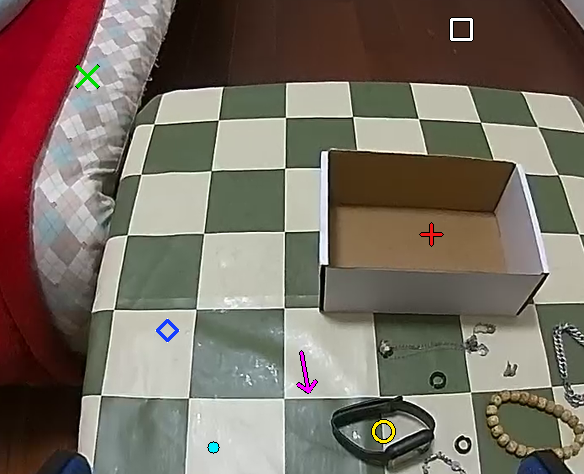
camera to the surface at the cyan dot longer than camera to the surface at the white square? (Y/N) N
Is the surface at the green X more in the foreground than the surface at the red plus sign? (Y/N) N
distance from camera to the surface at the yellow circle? About 37.2 centimeters
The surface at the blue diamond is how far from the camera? About 42.6 centimeters
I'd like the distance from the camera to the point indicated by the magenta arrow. About 39.2 centimeters
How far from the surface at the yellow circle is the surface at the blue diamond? About 19.8 centimeters
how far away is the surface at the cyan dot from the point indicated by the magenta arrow About 8.8 centimeters
